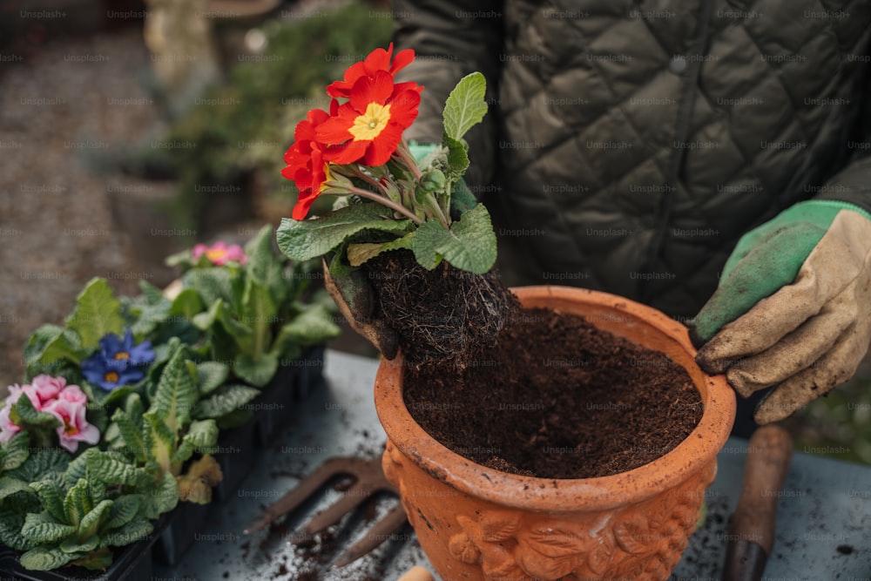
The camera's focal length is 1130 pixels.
I need the width of the rusty metal tool located at (340, 509). Measure in cm. Format: JSON
Answer:
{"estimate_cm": 8.4}
size check: the green leaf located at (334, 229) or the clay pot rim located at (550, 487), which wins? Format: JSON
Answer:
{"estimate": "clay pot rim"}
How much is the width of the wooden tool handle located at (762, 487) in cm? Format: JSON
Answer:
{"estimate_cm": 2.8}
